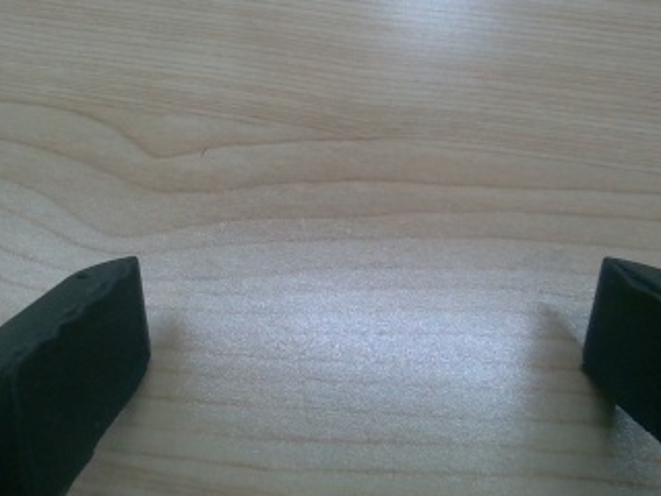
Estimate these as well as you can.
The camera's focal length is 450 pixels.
**Question:** Pixel (114,234) — depth?
a) 47 centimetres b) 23 centimetres c) 11 centimetres
**Answer:** c)

**Question:** Compute the depth of pixel (178,89) in camera coordinates.
a) 128 centimetres b) 28 centimetres c) 13 centimetres d) 60 centimetres
**Answer:** c)

**Question:** Let me know the depth of pixel (618,222).
a) 4 centimetres b) 7 centimetres c) 11 centimetres d) 2 centimetres
**Answer:** c)

**Question:** how far away is pixel (645,476) from the camera in this shot
a) 13 centimetres b) 9 centimetres c) 6 centimetres
**Answer:** b)

**Question:** If you stretched a string from pixel (203,358) straight to pixel (170,193), how long would it be?
a) 7 centimetres b) 4 centimetres c) 11 centimetres
**Answer:** b)

